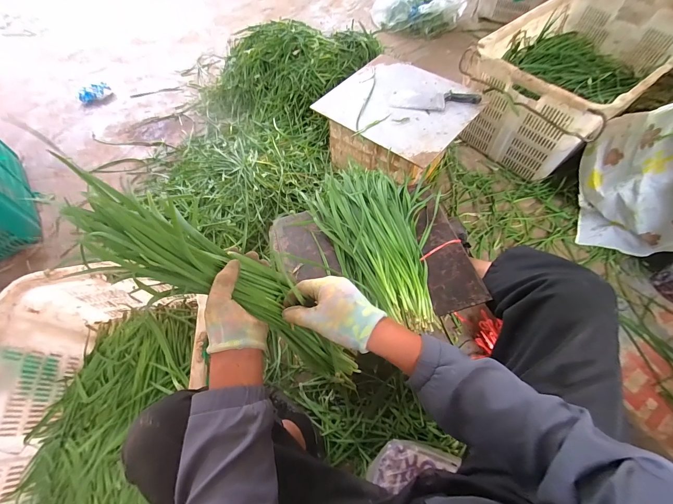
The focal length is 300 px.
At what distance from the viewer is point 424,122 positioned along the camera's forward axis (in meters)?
0.93

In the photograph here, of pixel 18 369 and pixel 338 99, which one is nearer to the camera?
pixel 18 369

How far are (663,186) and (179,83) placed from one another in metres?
2.12

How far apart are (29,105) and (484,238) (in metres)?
2.45

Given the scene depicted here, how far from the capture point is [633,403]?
83.1 centimetres

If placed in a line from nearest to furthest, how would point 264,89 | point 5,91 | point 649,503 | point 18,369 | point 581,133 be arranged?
point 649,503 < point 18,369 < point 581,133 < point 264,89 < point 5,91

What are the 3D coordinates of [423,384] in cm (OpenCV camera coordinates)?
(9.9, 15.1, 33.9)

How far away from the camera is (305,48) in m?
1.28

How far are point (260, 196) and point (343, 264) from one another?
52.4cm

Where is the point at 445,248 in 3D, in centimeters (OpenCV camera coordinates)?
(27.2, -1.0, 74.4)

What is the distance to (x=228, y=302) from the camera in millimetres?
372

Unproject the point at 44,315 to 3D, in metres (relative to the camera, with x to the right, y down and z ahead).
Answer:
(-0.712, 0.156, 0.725)

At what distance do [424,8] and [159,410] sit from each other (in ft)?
6.60

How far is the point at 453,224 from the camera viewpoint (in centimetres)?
103.6

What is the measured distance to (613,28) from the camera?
1.08 meters

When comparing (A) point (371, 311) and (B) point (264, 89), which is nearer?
(A) point (371, 311)

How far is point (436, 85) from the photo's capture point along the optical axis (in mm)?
991

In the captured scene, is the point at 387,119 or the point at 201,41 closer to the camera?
the point at 387,119

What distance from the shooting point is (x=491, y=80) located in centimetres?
97.1

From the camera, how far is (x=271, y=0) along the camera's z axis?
83.12 inches

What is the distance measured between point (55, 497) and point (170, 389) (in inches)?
12.27

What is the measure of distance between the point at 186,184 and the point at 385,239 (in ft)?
2.84

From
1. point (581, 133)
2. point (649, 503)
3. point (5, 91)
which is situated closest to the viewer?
point (649, 503)
